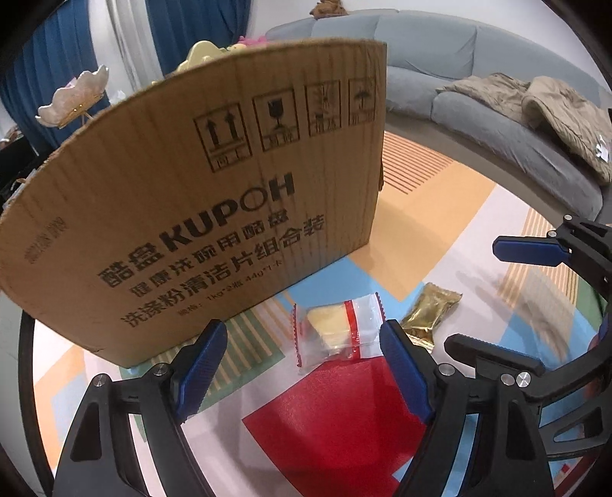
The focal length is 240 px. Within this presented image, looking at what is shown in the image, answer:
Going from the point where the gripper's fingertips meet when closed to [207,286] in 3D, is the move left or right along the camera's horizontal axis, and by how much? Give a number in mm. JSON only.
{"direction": "left", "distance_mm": 53}

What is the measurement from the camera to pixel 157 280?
0.101 meters

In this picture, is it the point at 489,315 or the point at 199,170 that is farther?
the point at 489,315

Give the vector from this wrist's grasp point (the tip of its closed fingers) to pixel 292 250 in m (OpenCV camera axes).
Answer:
(-0.006, -0.041, 0.011)

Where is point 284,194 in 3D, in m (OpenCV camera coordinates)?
(-0.009, -0.031, 0.108)

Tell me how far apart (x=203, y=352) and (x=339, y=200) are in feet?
0.344

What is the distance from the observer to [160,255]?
0.093m

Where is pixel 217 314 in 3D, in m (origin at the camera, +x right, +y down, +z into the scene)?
(-0.058, 0.036, 0.148)

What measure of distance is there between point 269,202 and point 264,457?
14.4cm

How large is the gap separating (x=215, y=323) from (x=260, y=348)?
52 millimetres

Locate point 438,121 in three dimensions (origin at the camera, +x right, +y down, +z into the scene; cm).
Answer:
(48.2, -49.3, 62.7)

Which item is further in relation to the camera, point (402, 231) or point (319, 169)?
point (402, 231)

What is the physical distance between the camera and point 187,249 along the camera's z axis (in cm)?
10.0

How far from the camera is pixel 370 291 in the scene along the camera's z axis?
0.536ft

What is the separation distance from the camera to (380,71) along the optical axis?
0.261ft

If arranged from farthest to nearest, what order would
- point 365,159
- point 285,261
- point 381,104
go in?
point 285,261 → point 365,159 → point 381,104

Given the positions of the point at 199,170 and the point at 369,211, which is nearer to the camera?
the point at 199,170

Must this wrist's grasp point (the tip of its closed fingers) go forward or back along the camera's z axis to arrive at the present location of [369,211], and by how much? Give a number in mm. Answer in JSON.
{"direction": "forward", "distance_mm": 24}

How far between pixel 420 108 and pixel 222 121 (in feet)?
2.869

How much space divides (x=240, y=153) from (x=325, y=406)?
13.8cm

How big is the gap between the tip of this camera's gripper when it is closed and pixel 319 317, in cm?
1.9

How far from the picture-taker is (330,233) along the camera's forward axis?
15.0 cm

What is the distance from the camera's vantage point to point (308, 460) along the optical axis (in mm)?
99

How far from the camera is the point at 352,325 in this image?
0.138 m

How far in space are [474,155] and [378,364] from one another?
0.848 metres

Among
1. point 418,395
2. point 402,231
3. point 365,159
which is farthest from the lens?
point 402,231

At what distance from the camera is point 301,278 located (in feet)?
0.563
